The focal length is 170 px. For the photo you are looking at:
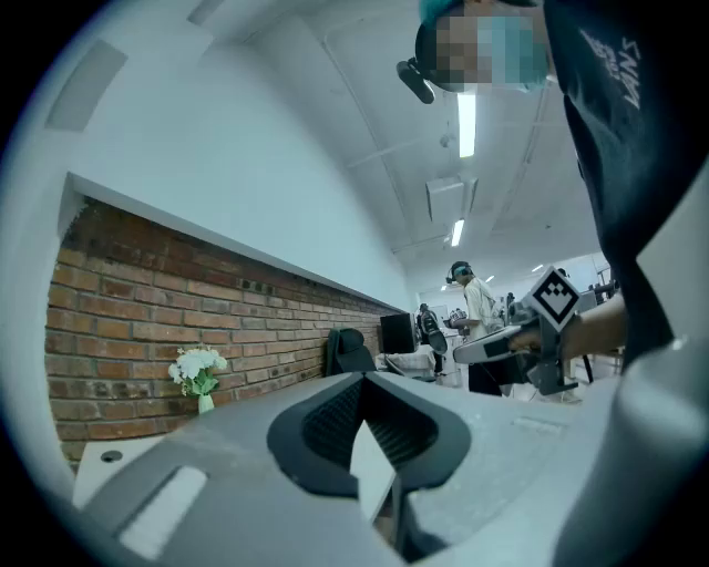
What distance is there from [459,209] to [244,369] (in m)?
3.61

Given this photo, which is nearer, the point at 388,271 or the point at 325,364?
the point at 325,364

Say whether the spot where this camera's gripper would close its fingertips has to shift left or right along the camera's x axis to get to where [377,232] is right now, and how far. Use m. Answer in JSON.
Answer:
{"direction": "right", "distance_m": 0.327}

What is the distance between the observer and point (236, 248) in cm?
57.7

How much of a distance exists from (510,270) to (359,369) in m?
5.07

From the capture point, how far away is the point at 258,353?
0.66m

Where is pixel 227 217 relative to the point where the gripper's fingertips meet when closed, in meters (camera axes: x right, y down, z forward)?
(-0.481, -0.312, 0.381)

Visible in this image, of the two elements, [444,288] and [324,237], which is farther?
[444,288]

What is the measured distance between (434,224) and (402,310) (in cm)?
208.9

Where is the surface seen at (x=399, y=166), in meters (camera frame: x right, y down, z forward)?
(0.589, -1.766, 2.072)

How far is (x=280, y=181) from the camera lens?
780 millimetres

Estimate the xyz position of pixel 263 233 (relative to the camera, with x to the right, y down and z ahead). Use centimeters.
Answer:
(-40.7, -23.9, 64.1)

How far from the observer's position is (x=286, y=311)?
872mm

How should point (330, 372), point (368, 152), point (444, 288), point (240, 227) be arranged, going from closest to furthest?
point (240, 227), point (330, 372), point (368, 152), point (444, 288)

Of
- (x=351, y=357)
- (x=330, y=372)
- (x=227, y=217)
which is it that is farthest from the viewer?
(x=351, y=357)

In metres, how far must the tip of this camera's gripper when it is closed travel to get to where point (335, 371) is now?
0.96

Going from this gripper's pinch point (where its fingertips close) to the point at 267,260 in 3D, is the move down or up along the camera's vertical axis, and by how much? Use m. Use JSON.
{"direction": "up", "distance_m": 0.185}

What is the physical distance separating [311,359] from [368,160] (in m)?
2.25

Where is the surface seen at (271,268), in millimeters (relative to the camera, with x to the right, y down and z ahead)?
(-462, -108, 834)

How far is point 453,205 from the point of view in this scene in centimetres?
255.6

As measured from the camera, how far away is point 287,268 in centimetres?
84.1

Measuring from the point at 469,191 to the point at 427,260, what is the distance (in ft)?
8.21

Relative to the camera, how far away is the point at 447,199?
7.905 feet

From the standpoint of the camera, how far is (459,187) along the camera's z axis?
6.971 ft

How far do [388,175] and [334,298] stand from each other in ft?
6.85

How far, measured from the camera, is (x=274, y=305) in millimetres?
805

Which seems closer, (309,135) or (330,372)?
(330,372)
